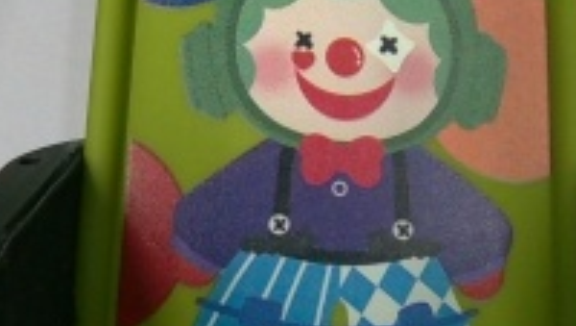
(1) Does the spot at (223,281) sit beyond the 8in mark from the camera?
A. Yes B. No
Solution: B
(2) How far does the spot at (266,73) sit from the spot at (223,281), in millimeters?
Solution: 27mm.
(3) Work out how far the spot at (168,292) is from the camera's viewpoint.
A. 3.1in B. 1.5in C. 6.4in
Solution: A
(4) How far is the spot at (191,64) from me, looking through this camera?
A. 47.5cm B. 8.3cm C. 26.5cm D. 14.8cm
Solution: B
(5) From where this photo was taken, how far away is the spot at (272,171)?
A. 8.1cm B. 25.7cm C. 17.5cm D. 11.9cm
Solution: A
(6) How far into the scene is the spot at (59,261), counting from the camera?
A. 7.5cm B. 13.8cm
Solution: A
